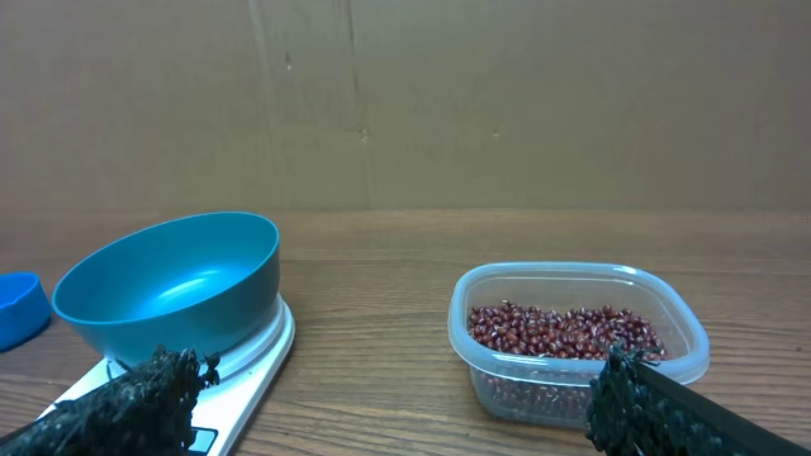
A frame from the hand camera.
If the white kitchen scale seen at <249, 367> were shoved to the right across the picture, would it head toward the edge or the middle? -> the middle
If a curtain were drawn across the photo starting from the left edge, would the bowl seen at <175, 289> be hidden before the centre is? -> yes
